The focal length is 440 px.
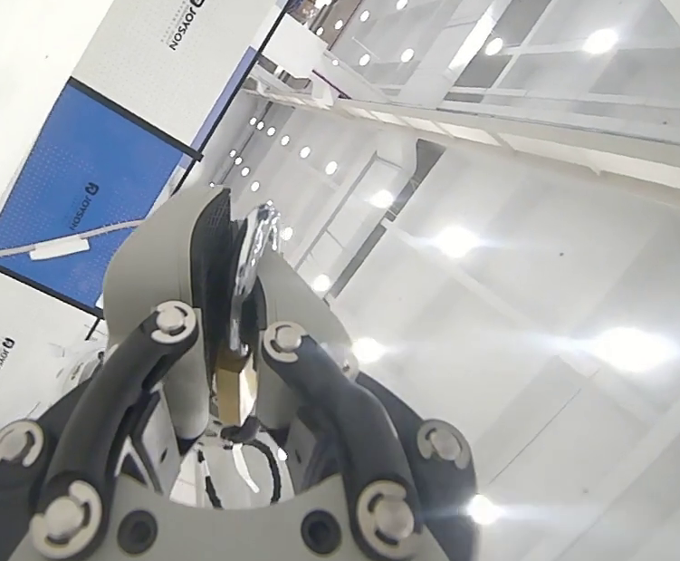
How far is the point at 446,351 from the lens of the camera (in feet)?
26.469

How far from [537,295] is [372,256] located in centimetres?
328.8

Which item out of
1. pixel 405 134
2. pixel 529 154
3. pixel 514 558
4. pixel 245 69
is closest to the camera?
pixel 245 69

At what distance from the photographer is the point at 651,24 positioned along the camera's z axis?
6803 millimetres

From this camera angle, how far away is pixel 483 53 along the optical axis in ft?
29.010

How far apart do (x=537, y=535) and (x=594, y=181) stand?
16.408 feet

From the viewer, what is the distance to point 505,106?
27.129ft

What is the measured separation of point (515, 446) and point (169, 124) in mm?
6554

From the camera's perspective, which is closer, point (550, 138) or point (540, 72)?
point (550, 138)

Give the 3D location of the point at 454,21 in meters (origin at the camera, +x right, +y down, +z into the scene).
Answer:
(2.407, -5.325, 9.038)

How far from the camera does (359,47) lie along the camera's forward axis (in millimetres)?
10724

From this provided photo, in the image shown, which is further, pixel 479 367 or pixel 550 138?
pixel 479 367

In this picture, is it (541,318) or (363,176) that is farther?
(363,176)

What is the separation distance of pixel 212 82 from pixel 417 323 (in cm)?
646.5

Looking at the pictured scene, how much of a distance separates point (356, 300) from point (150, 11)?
760.6cm

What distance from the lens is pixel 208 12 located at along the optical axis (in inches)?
105.96

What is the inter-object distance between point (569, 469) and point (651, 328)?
2087 mm

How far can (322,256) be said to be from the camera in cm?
1061.5

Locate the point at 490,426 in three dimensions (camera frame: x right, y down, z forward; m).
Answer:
(2.212, 2.176, 7.354)

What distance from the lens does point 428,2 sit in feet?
32.111

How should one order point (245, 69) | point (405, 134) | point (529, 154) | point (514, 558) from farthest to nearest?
1. point (405, 134)
2. point (529, 154)
3. point (514, 558)
4. point (245, 69)

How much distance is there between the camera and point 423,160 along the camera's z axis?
944.0 centimetres

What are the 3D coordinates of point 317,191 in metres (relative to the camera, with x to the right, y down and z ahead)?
(-0.562, -2.301, 11.323)
